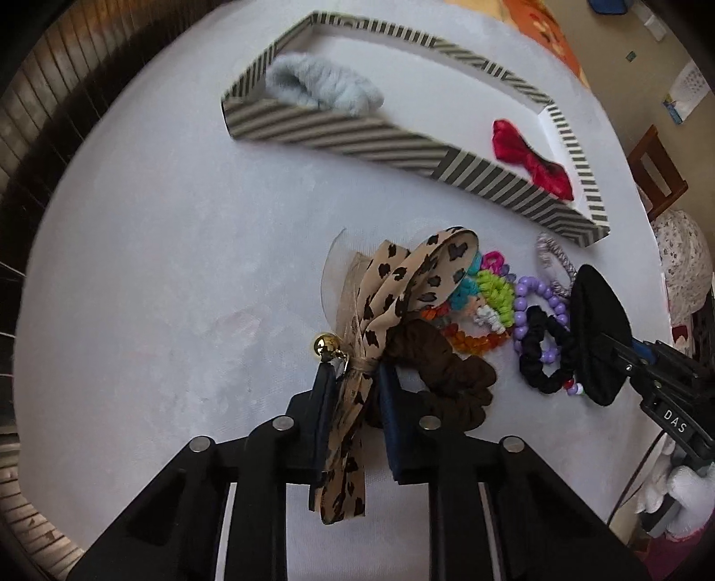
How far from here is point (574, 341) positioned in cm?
14.1

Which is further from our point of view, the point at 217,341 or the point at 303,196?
the point at 303,196

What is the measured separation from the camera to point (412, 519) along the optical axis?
0.120 meters

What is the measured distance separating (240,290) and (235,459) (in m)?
0.089

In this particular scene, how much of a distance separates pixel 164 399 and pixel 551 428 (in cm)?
25.2

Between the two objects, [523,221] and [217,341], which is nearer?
[217,341]

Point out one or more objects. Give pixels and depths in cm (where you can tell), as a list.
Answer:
- small gold bell [325,347]: 12.6 cm
- brown scrunchie [447,380]: 12.5 cm
- leopard-print ribbon bow [402,286]: 11.0 cm
- purple bead bracelet [522,304]
- white round worktop [157,268]: 12.6 cm
- pale blue fluffy scrunchie [322,87]: 14.0 cm

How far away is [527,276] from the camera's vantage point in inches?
6.16

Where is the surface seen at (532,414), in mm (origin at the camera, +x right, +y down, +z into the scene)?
(120, 79, 149)

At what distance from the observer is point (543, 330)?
141mm

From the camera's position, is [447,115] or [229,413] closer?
[229,413]

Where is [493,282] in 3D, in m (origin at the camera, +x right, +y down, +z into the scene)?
(0.081, -0.010, 0.150)

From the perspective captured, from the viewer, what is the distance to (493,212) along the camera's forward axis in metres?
0.179

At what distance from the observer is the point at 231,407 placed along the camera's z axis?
0.119 meters

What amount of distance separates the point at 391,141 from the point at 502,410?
180mm

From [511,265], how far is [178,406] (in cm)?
22.3

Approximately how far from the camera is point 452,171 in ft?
0.527

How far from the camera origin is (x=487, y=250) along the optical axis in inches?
6.68
